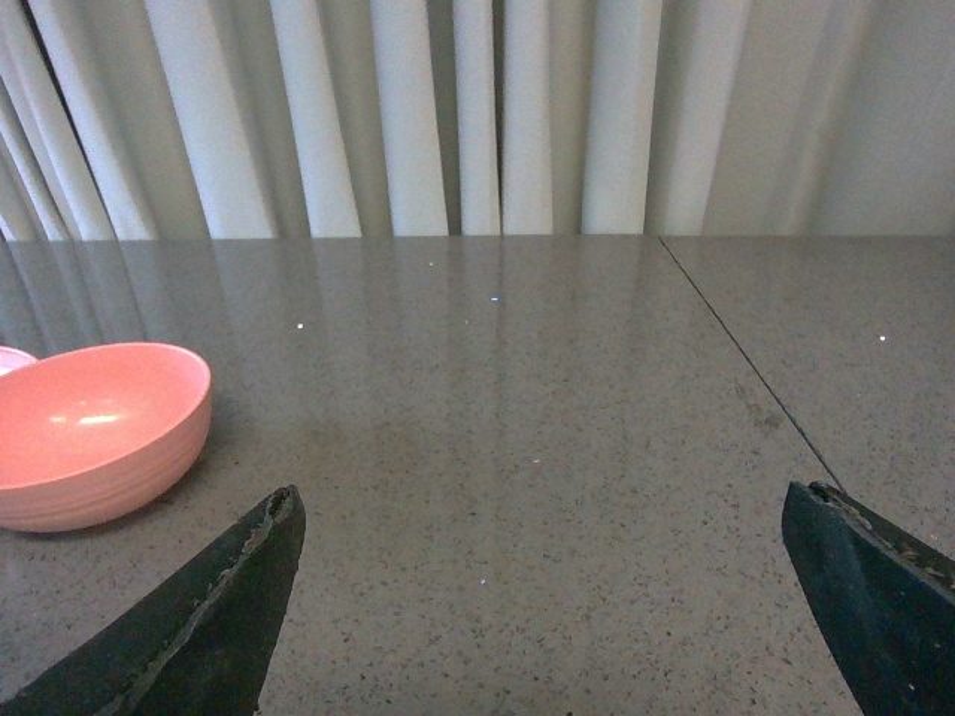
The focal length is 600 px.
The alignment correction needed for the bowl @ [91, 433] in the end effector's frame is 9.3 inches to the left and 5.5 inches down.
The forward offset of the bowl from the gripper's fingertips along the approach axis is 8.0 inches.
